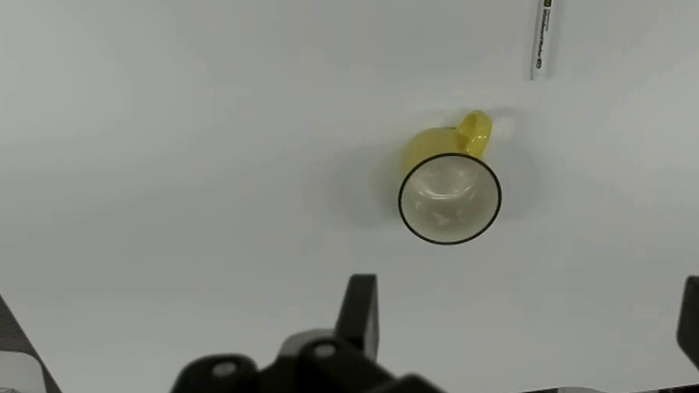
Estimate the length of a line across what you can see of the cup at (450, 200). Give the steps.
Physical size ~ 11.5 cm
Edge pixels: (439, 128), (457, 243)
Size in pixels = sqrt((457 - 439)**2 + (243 - 128)**2) = 116 px
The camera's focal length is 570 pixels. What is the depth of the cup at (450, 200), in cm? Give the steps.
Distance = focal length * physical size / size in pixels = 570 * 11.5 / 116 = 56.5 cm
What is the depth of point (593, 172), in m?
0.62
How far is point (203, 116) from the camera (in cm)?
55.9
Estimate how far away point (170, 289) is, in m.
0.66
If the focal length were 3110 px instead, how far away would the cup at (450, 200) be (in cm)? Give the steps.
Distance = focal length * physical size / size in pixels = 3110 * 11.5 / 116 = 308.3 cm
